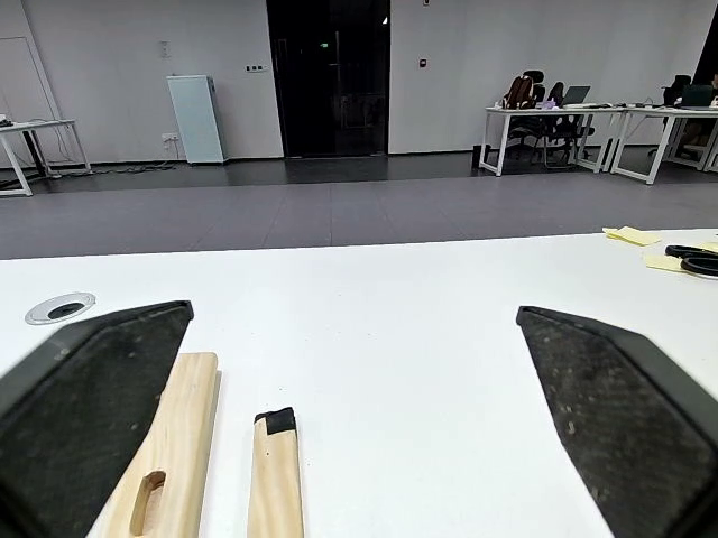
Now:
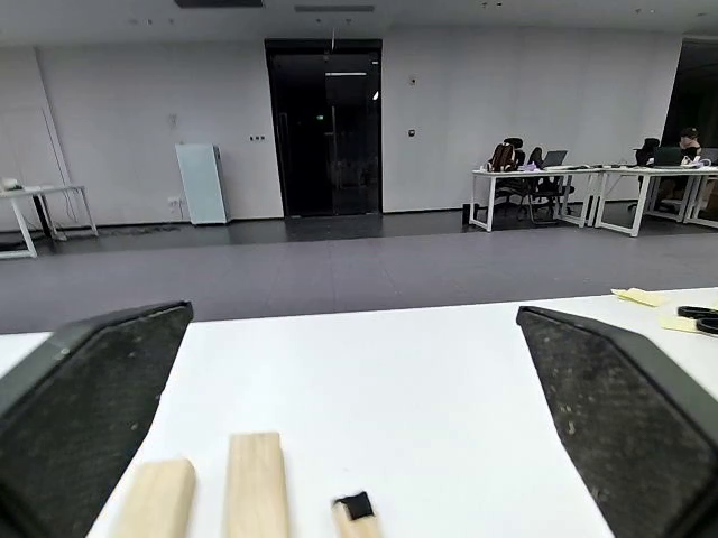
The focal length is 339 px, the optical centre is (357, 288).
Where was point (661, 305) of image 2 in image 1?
[650, 244]
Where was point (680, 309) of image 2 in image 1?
[669, 248]
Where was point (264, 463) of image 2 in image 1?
[193, 381]
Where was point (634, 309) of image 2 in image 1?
[622, 249]
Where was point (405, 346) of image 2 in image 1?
[369, 279]
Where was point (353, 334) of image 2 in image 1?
[319, 266]
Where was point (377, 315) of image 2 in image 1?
[348, 249]
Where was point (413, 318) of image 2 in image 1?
[384, 252]
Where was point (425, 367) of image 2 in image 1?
[385, 298]
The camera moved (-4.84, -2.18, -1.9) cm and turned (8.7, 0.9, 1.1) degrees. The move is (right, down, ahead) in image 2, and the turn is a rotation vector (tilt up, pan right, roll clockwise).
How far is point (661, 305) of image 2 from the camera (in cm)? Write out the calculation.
Match in image 1: (650, 244)
Lens distortion: small
With the camera's turn undone = (650, 244) rotated by (-8.7, -0.9, -1.1) degrees = (638, 291)
Parallax in x = 638 - 661 = -23 px
Pixels from centre = 638 - 357 = 281 px
Depth = (focal length * move right - pixels from centre * move ahead) / parallax = (339 * (-4.84) - 281 * (-1.9)) / (-23) = (-1640.76 - (-533.9)) / (-23) = -1106.86 / (-23) = 48.1 cm
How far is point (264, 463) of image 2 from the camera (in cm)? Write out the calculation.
Match in image 1: (193, 381)
Lens distortion: small
With the camera's turn undone = (193, 381) rotated by (-8.7, -0.9, -1.1) degrees = (179, 444)
Parallax in x = 179 - 264 = -85 px
Pixels from centre = 179 - 357 = -178 px
Depth = (focal length * move right - pixels from centre * move ahead) / parallax = (339 * (-4.84) - (-178) * (-1.9)) / (-85) = (-1640.76 - 338.2) / (-85) = -1978.96 / (-85) = 23.3 cm
